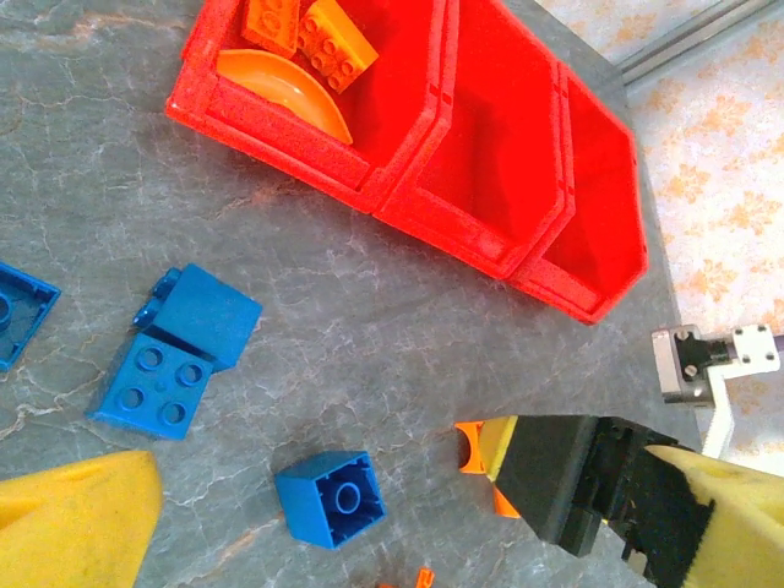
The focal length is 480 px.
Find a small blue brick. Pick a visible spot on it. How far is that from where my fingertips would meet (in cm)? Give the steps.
Where the fingertips would meet: at (392, 473), depth ≈ 9.4 cm
Small blue brick: at (331, 496), depth ≈ 21.5 cm
Forward = object depth − fingertip depth = 21.5 − 9.4 = 12.1 cm
Right of the fingertips ≈ -2.6 cm
Down from the fingertips ≈ 5.6 cm
Total distance = √(forward² + right² + down²) = √(12.1² + (-2.6)² + 5.6²) = 13.6 cm
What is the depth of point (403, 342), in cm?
31.3
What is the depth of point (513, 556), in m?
0.329
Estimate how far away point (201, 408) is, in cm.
22.5
